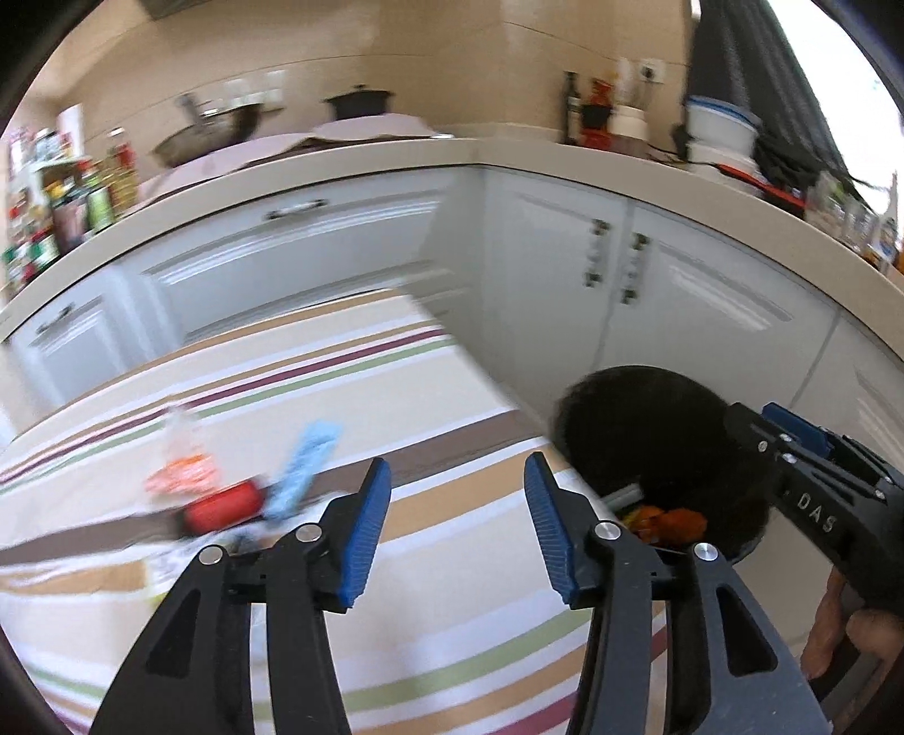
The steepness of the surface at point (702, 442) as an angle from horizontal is 77 degrees.
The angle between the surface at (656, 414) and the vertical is 18 degrees.
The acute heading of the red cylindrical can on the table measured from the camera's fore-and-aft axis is 61 degrees.
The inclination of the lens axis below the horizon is 38 degrees.
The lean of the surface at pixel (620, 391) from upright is 13 degrees.
